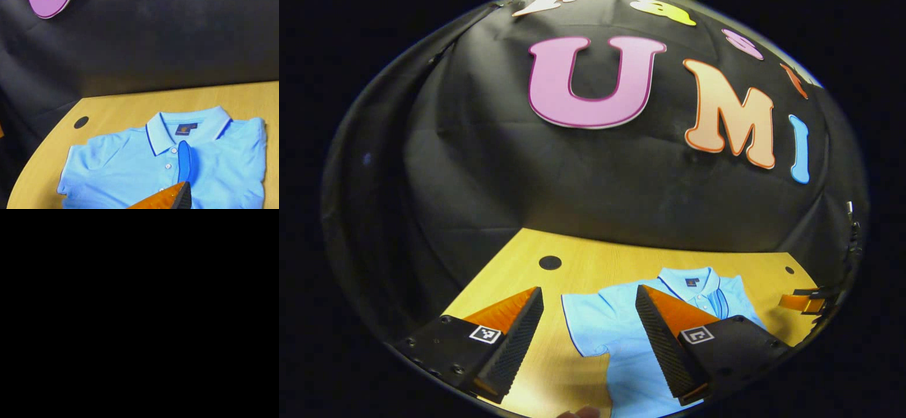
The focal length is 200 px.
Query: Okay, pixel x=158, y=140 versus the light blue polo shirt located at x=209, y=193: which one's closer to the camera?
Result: The light blue polo shirt located at x=209, y=193
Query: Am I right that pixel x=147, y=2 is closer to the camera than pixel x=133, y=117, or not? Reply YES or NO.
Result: YES
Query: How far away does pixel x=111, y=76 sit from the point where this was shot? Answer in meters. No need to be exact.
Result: 0.57 metres
